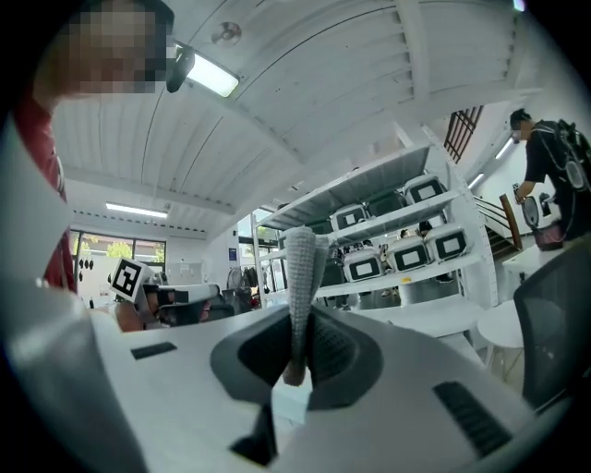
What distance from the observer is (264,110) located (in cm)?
124.4

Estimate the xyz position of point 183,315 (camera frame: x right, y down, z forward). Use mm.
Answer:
(-217, 149, 189)

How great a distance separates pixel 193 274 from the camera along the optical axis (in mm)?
3009

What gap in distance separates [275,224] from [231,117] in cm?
129.9

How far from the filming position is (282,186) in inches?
88.61

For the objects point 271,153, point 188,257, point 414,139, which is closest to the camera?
point 414,139

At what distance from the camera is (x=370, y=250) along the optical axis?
1093mm

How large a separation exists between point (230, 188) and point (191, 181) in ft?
2.34

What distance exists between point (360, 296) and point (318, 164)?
10.923ft

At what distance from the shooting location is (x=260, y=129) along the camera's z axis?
52.53 inches

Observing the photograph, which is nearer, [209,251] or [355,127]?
[355,127]

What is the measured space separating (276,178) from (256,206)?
0.71 m

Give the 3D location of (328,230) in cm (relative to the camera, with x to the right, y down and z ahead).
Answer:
(25.6, -3.8, 126.6)

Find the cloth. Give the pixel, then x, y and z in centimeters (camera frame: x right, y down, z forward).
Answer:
(300, 277), at (0.0, 2.8, 8.8)

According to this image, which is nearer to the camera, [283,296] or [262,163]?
[283,296]

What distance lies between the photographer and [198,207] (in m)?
2.35

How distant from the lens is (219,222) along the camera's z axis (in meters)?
3.35

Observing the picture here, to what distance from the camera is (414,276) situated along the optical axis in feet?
2.32
